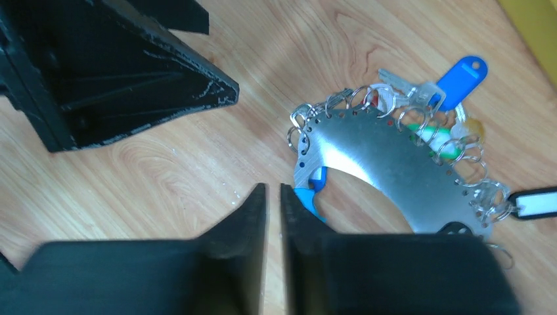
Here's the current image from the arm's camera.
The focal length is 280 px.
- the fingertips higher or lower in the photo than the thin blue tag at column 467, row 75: lower
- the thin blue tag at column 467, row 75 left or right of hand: right
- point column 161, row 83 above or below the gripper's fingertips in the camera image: above
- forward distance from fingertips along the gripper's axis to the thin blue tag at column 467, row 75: 9.8 centimetres
